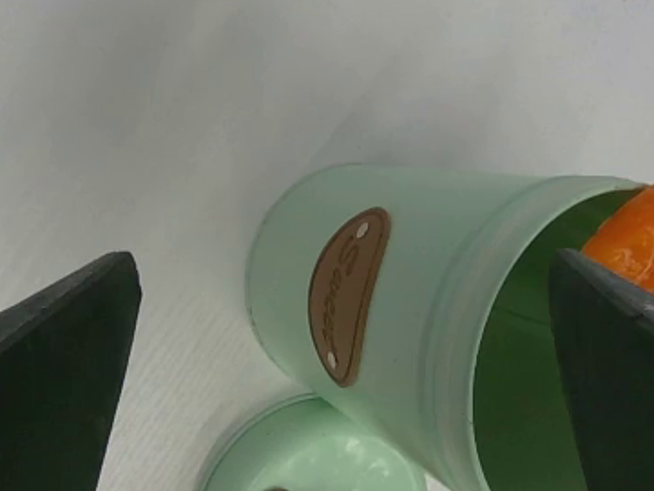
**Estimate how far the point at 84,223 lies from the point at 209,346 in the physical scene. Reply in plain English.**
My estimate is 2.9in.

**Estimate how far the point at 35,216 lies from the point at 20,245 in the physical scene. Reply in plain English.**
My estimate is 0.5in.

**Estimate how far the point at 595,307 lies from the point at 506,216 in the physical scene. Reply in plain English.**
My estimate is 2.7in.

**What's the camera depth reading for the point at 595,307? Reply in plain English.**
The depth is 4.7in.

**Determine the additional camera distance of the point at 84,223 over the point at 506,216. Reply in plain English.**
My estimate is 3.5in.

